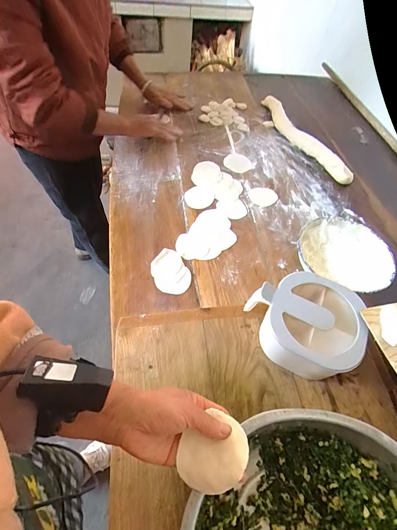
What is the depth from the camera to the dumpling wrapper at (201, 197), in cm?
71.3
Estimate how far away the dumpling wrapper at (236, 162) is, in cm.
80.8
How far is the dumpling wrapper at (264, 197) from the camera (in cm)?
74.0
